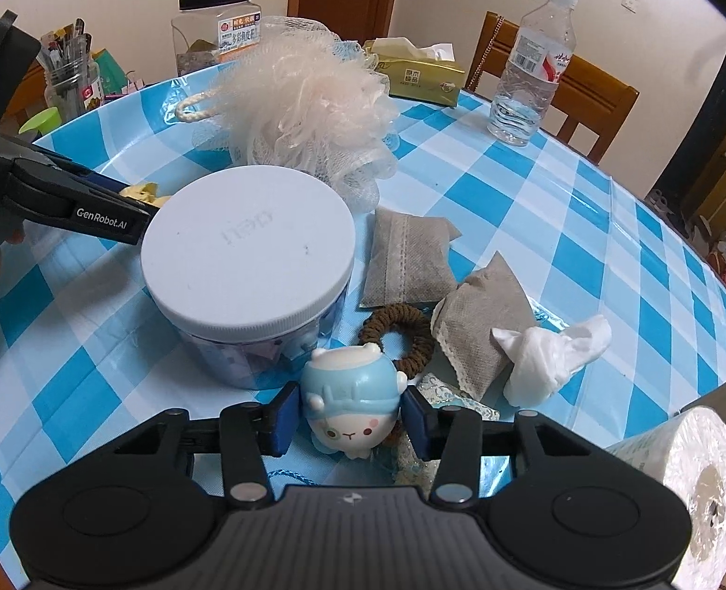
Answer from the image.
The distance between the lens and pixel (548, 221) is 31.0 centimetres.
Along the camera's viewing axis, pixel (645, 348) is 24.0 centimetres out.
In camera coordinates, pixel (504, 220) has a depth of 29.5 centimetres.
The picture puts pixel (262, 122) at a depth of 18.4 centimetres.
Subtracting the depth of pixel (523, 217) from that of pixel (385, 24) gives 132.4 centimetres.
